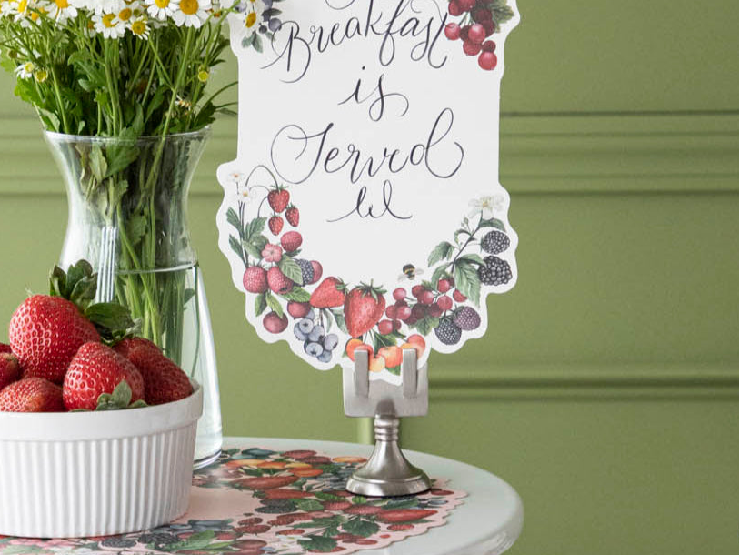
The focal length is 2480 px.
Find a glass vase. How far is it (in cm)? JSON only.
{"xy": [144, 246], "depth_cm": 115.7}
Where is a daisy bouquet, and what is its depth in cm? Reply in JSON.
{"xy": [112, 78], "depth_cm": 112.2}
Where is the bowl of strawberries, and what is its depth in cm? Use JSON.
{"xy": [65, 423], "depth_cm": 105.1}
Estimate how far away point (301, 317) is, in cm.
116.9
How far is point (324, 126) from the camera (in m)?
1.149
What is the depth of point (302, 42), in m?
1.145
